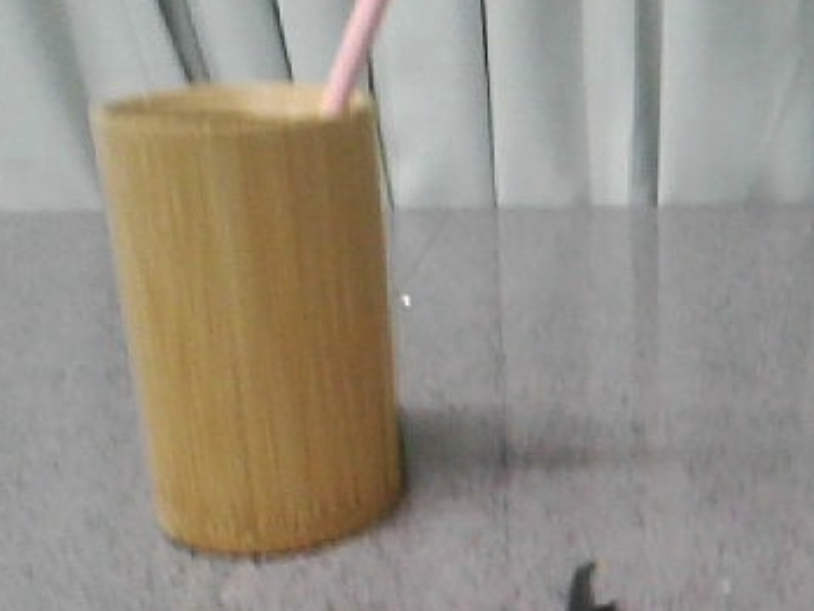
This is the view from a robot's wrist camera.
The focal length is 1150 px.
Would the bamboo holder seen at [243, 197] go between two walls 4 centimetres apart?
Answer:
No.
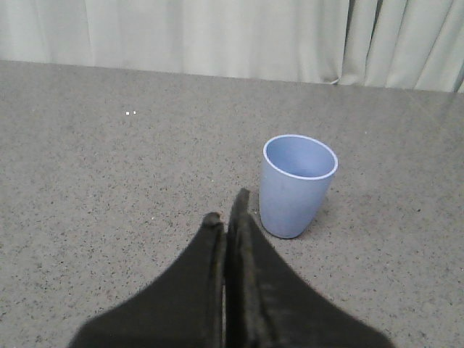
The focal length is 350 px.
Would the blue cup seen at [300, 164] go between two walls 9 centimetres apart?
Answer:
Yes.
